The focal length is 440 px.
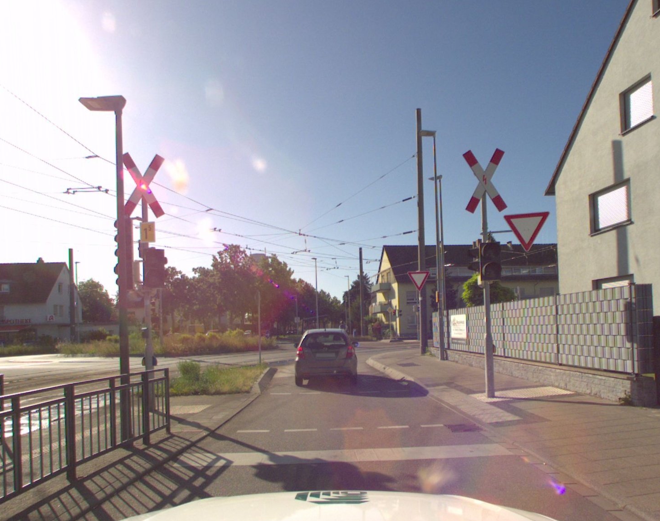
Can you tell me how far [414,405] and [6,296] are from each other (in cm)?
5717

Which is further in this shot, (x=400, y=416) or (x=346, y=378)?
(x=346, y=378)

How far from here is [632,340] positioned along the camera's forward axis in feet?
23.1

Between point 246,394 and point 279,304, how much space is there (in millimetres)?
62264

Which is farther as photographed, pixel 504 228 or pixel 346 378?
pixel 346 378

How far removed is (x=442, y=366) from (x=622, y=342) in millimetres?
6987

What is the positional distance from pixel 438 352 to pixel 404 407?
9.50 meters

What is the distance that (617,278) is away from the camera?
14.5 metres

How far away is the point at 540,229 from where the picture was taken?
872 cm

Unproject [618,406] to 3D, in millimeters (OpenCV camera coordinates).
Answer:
(4600, 2307, 6821)

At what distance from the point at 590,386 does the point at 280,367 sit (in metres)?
12.0

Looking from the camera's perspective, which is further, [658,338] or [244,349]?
[244,349]

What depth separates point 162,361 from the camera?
21.7 metres

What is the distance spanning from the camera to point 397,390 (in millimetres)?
10293

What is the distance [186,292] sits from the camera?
66387 millimetres

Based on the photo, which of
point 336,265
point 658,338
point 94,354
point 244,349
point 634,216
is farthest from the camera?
point 336,265

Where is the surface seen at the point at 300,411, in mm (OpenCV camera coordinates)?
(-553, 2799, 7960)

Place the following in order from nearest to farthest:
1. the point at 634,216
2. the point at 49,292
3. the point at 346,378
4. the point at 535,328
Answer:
the point at 535,328
the point at 346,378
the point at 634,216
the point at 49,292

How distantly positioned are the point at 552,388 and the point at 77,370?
17764mm

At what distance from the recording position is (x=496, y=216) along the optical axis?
355 inches

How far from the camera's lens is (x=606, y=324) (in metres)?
7.66

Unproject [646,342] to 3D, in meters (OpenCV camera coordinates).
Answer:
(4.99, 1.28, 6.91)

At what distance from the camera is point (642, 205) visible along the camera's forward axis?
13529 millimetres
